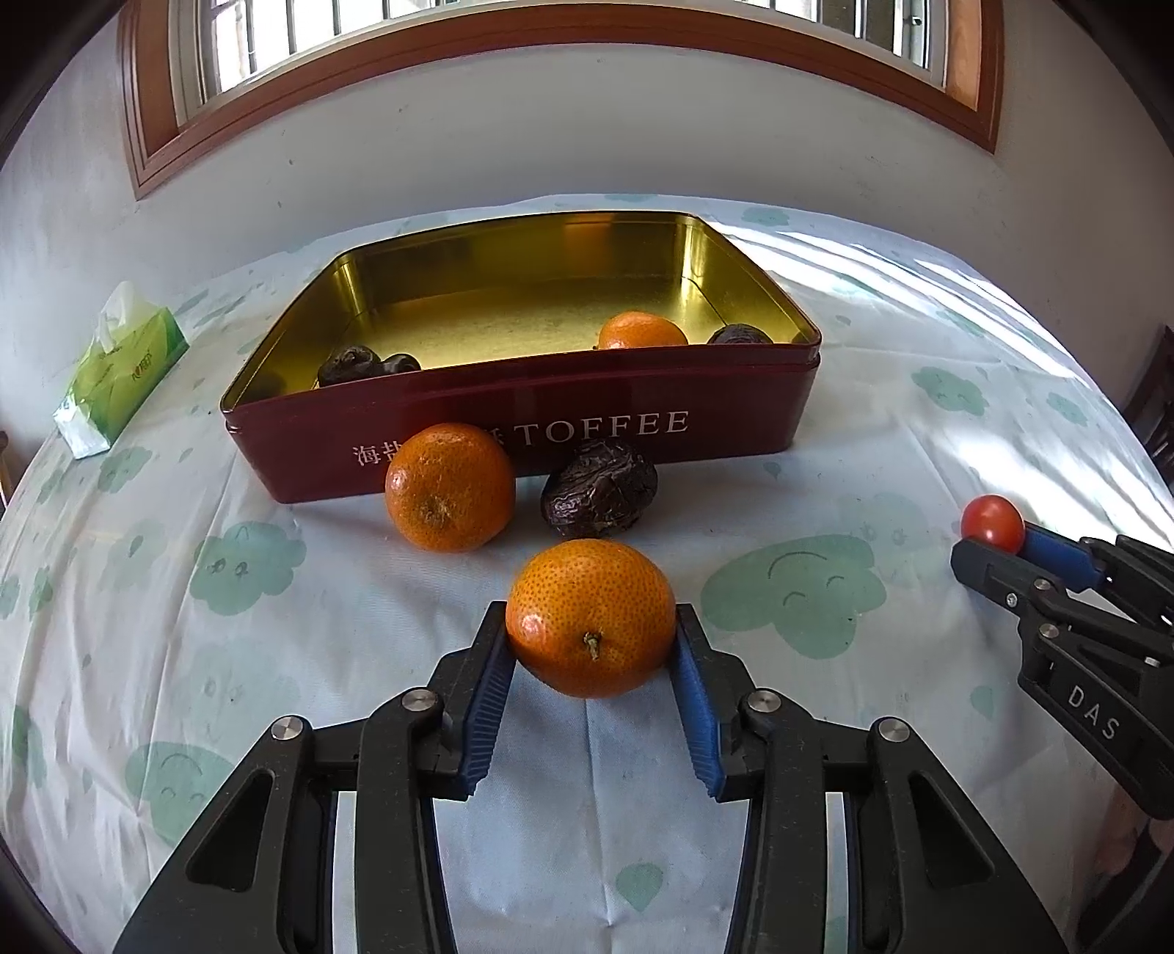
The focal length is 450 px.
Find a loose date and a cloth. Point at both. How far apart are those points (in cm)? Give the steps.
Loose date: at (598, 488), depth ≈ 12.9 cm
Cloth: at (293, 646), depth ≈ 12.2 cm
Gap across the image ≈ 11.5 cm
Depth gap = 12.9 - 12.2 = 0.7 cm
Straight-line distance = √(gap across the image² + depth gap²) = √(11.5² + 0.7²) = 11.5 cm
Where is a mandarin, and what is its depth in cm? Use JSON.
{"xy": [591, 616], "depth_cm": 9.6}
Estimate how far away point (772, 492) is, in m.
0.16
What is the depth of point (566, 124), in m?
0.45
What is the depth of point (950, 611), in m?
0.12
